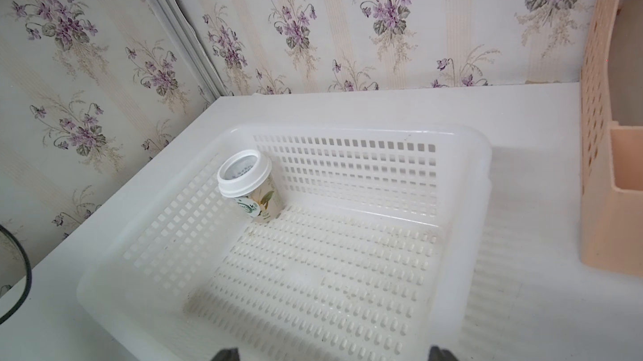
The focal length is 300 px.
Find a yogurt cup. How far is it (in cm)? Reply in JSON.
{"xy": [246, 184], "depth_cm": 37.3}
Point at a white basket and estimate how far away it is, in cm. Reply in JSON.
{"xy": [332, 290], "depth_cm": 32.2}
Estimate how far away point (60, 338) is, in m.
0.415
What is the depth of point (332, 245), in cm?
36.4
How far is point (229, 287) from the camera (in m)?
0.371
